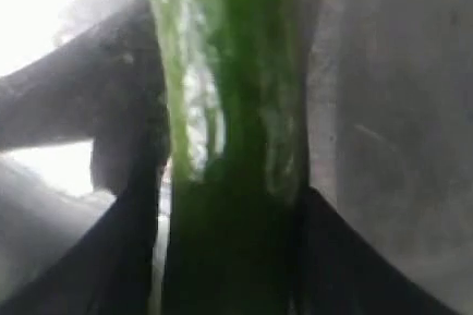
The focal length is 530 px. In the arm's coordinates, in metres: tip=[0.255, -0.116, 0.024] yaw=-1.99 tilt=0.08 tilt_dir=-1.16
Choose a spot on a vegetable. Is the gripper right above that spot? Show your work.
Vegetable: pixel (226, 87)
Spot straight below the gripper: (220, 227)
Error right in the image ≈ -0.001 m
Error up in the image ≈ 0.038 m
Image right, in the arm's axes = (cos(yaw), sin(yaw)) = (cos(-1.99), sin(-1.99)) = (-0.407, -0.913)
Image up, in the arm's axes = (-sin(yaw), cos(yaw)) = (0.913, -0.407)
Move = error right * image right + error up * image up = -0.001 * (-0.407, -0.913) + 0.038 * (0.913, -0.407) = (0.035, -0.015) m
New position = tip + move = (0.255, -0.116) + (0.035, -0.015) = (0.290, -0.131) m
Distance to move = sqrt(0.035^2 + (-0.015)^2) = 0.038 m
Lined up (within 0.02 m)? 0.038 >= 0.02, so no
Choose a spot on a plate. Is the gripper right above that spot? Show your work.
Plate: pixel (444, 64)
Spot straight below the gripper: (220, 227)
Error right in the image ≈ 0.046 m
Error up in the image ≈ 0.037 m
Image right, in the arm's axes = (cos(yaw), sin(yaw)) = (cos(-1.99), sin(-1.99)) = (-0.407, -0.913)
Image up, in the arm's axes = (-sin(yaw), cos(yaw)) = (0.913, -0.407)
Move = error right * image right + error up * image up = 0.046 * (-0.407, -0.913) + 0.037 * (0.913, -0.407) = (0.015, -0.057) m
New position = tip + move = (0.255, -0.116) + (0.015, -0.057) = (0.270, -0.173) m
Distance to move = sqrt(0.015^2 + (-0.057)^2) = 0.059 m
Lined up (within 0.02 m)? 0.059 >= 0.02, so no
